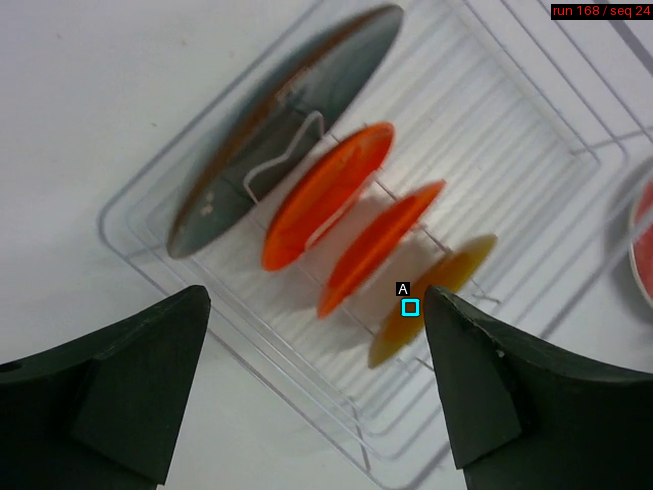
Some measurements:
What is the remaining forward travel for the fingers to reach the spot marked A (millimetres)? about 67 mm
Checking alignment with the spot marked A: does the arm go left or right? right
